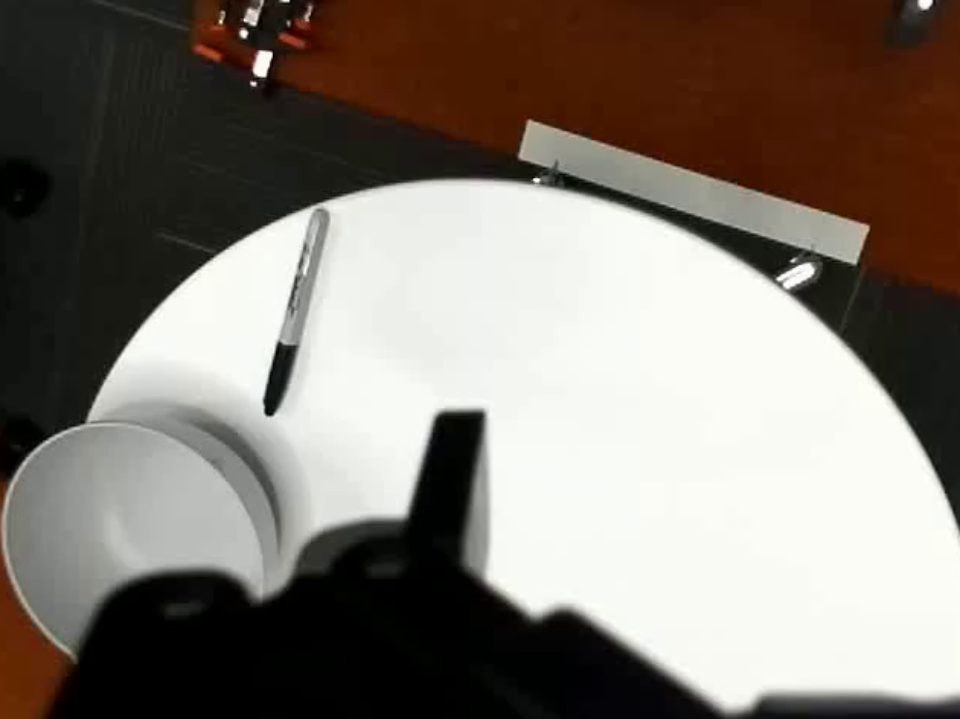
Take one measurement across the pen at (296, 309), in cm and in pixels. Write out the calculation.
Physical size ≈ 13.7 cm
Edge pixels: (268, 414), (323, 210)
Size in pixels = √((323 − 268)² + (414 − 210)²) = 211 px
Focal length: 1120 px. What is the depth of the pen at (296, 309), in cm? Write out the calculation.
Depth = focal length × physical size ÷ size in pixels = 1120 × 13.7 ÷ 211 = 72.7 cm
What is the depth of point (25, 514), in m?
0.70
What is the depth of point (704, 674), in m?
0.71
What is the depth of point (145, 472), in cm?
73.0
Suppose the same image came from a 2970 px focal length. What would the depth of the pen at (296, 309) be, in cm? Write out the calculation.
Depth = focal length × physical size ÷ size in pixels = 2970 × 13.7 ÷ 211 = 192.8 cm
